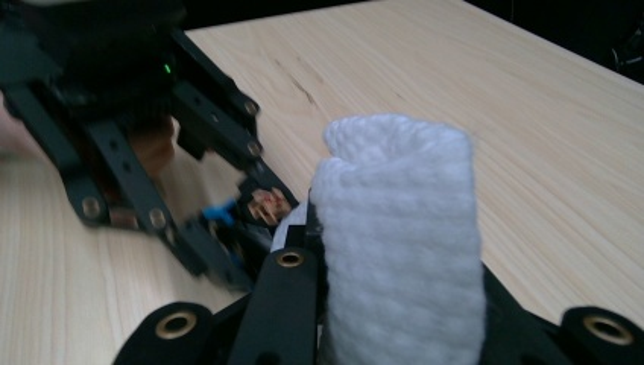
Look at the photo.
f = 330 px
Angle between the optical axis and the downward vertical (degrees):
43
